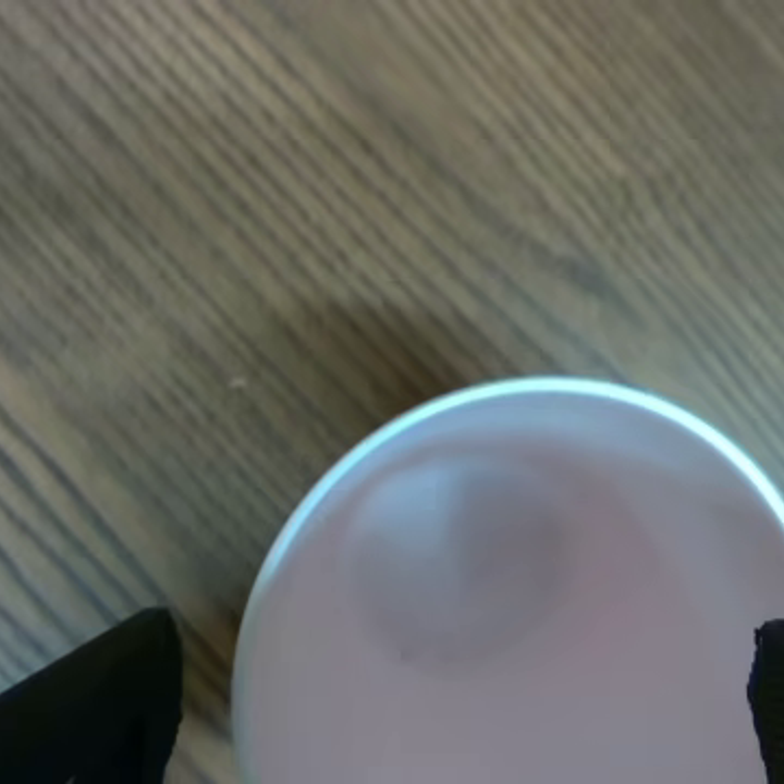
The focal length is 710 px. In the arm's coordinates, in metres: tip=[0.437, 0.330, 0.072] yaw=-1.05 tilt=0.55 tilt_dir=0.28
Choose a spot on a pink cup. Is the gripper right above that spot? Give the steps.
Pink cup: at (523, 589)
Spot straight below the gripper: (425, 560)
Offset right in the image ≈ 0.024 m
Offset up in the image ≈ -0.007 m
Image right, in the arm's axes = (cos(yaw), sin(yaw)) = (cos(-1.05), sin(-1.05)) = (0.498, -0.867)
Image up, in the arm's axes = (-sin(yaw), cos(yaw)) = (0.867, 0.498)
Move = offset right · image right + offset up · image up = 0.024 · (0.498, -0.867) + (-0.007) · (0.867, 0.498) = (0.006, -0.024) m
Goal = tip + move = (0.437, 0.330) + (0.006, -0.024) = (0.443, 0.306) m
Length of the move = √(0.006² + (-0.024)²) = 0.025 m
Lined up (within 0.02 m)? 0.025 ≥ 0.02, so no
